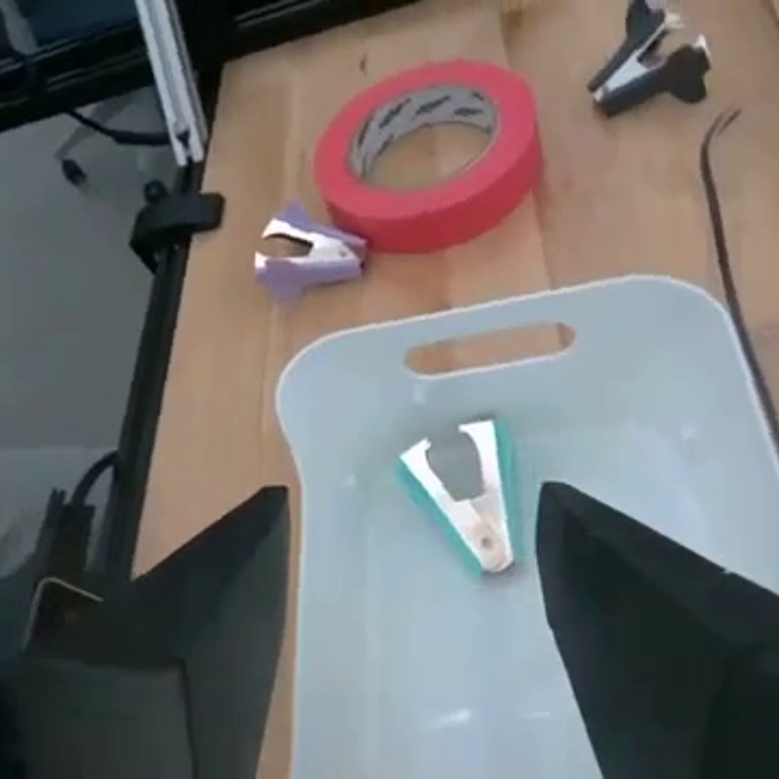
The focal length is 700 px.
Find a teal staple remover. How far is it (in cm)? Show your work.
Pixel: (457, 464)
Opposite edges: (443, 435), (503, 570)
Apparent size = sqrt((503 - 443)^2 + (570 - 435)^2) = 148 px
Real size ≈ 5.4 cm
Distance = focal length * real size / apparent size = 700 * 5.4 / 148 = 25.5 cm
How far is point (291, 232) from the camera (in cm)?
36.4
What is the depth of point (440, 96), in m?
0.390
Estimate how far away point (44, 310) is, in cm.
165.4
